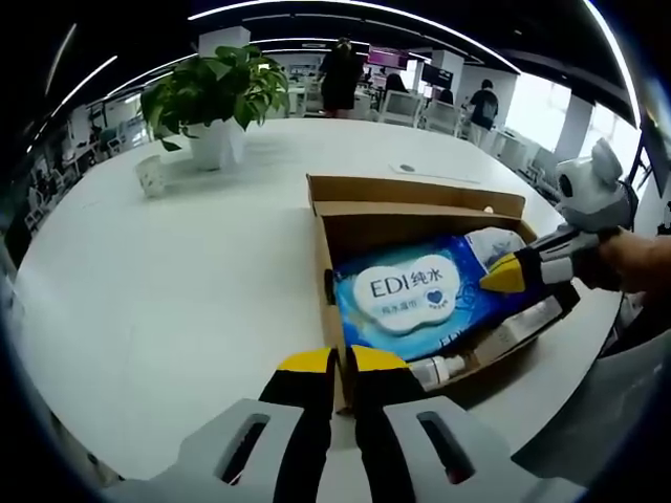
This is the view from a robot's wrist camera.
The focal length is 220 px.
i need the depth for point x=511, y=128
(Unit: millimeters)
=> Estimated at 3549 mm.
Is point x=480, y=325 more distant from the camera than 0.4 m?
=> no
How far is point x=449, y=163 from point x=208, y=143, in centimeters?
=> It's about 68.9 cm.
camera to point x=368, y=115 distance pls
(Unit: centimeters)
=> Close to 266.5 cm.
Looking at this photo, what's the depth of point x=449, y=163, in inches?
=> I'd estimate 24.6 in.
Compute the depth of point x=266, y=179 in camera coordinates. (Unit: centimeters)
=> Roughly 42.1 cm from the viewpoint.
